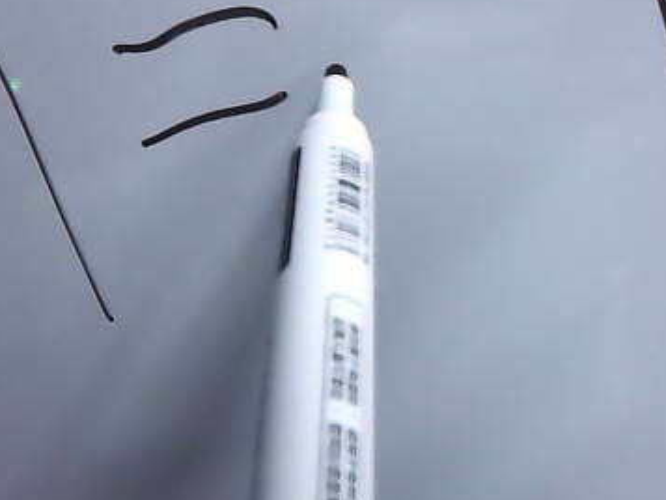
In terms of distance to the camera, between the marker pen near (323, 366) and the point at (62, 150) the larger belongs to the point at (62, 150).
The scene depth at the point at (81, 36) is 19.4 cm.
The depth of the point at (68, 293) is 23.9 cm.
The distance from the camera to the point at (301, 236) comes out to 12.2 cm.
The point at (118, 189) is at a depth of 21.4 cm.
